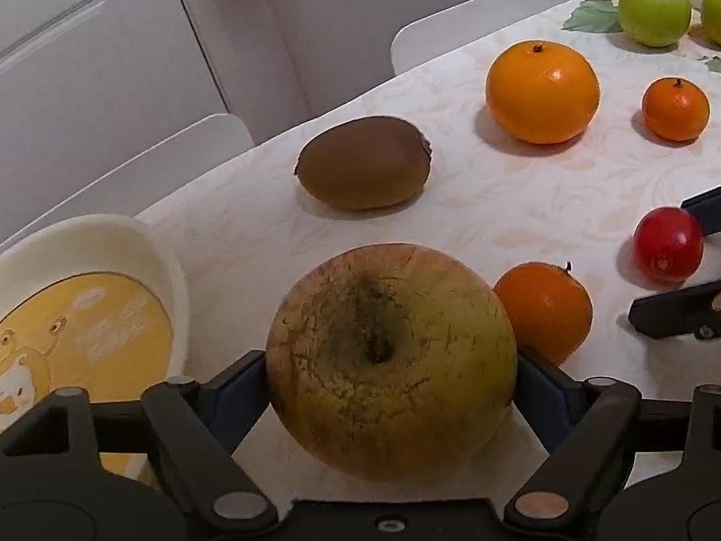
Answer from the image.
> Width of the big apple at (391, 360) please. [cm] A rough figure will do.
Around 7 centimetres
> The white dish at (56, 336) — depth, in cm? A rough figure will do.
Around 23 centimetres
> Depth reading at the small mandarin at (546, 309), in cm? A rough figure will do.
Around 17 centimetres
